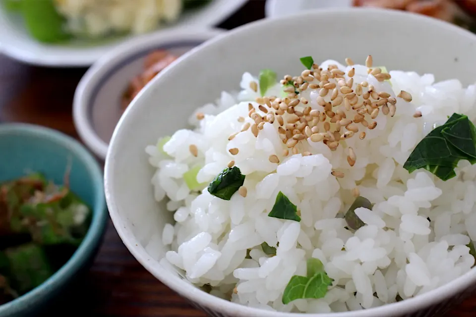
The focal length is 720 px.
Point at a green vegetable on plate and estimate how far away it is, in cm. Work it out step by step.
Pixel: (308, 283)
Endpoints: (282, 301), (325, 272)
Apparent size = sqrt((325 - 282)**2 + (301 - 272)**2) = 52 px
Actual size ~ 1.3 cm
Distance from the camera = focal length * actual size / apparent size = 720 * 1.3 / 52 = 18.0 cm
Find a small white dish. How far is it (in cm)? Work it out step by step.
Pixel: (117, 79)
Endpoints: (76, 127), (199, 27)
Apparent size = sqrt((199 - 76)**2 + (127 - 27)**2) = 159 px
Actual size ~ 6.7 cm
Distance from the camera = focal length * actual size / apparent size = 720 * 6.7 / 159 = 30.3 cm
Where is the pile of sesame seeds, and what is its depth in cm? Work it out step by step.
Pixel: (329, 116)
Endpoints: (190, 150), (406, 92)
Apparent size = sqrt((406 - 190)**2 + (150 - 92)**2) = 224 px
Actual size ~ 6.3 cm
Distance from the camera = focal length * actual size / apparent size = 720 * 6.3 / 224 = 20.2 cm
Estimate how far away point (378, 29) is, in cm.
22.9
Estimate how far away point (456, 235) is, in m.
0.19
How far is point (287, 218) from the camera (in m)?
0.19
